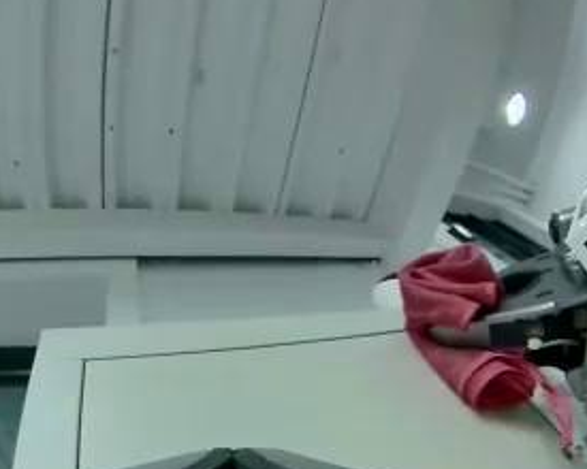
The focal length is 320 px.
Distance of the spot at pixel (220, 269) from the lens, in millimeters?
1142 mm

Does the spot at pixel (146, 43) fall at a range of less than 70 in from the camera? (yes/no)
yes

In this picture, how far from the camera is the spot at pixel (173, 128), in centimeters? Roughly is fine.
109 cm

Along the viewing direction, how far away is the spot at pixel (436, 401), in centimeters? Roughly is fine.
20 cm

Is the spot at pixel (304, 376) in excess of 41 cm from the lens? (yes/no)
no

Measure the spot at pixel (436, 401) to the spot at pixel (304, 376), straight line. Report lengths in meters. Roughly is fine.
0.10 m

